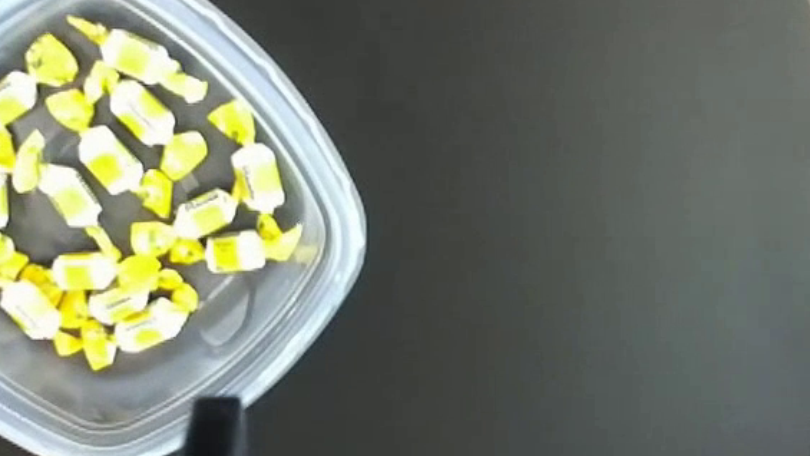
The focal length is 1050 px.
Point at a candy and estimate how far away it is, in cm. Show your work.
Pixel: (108, 158)
Opposite edges: (83, 131), (133, 188)
Apparent size = √((133 - 83)² + (188 - 131)²) = 76 px
Actual size ≈ 2.9 cm
Distance = focal length × actual size / apparent size = 1050 × 2.9 / 76 = 40.1 cm
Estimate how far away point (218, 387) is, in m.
0.42
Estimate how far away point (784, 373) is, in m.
0.48
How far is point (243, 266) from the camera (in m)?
0.43
